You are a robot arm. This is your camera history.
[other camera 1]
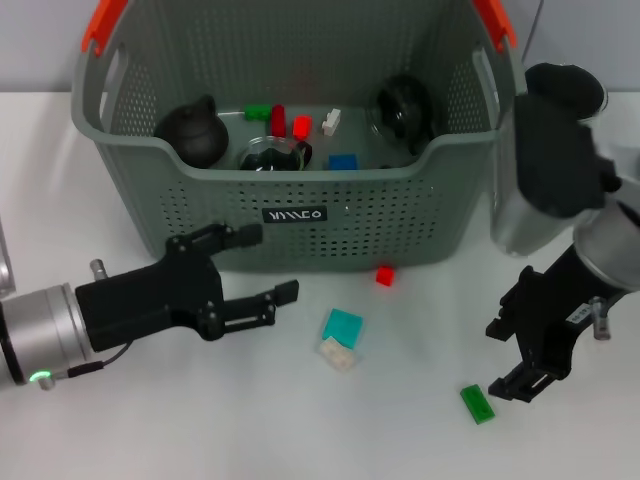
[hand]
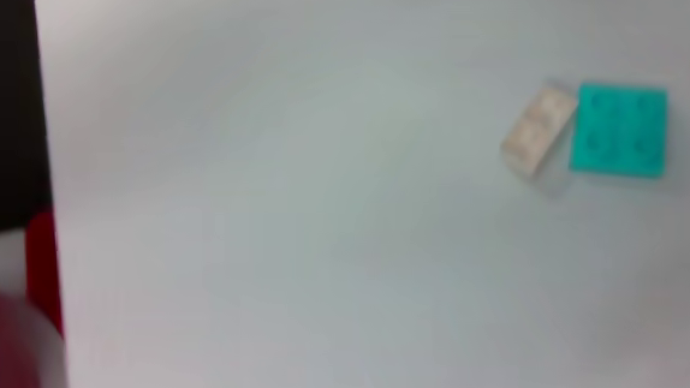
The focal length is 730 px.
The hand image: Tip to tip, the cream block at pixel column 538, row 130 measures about 0.034 m.
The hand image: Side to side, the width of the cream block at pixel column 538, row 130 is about 0.015 m.
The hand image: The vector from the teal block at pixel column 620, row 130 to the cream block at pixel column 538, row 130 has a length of 0.029 m.
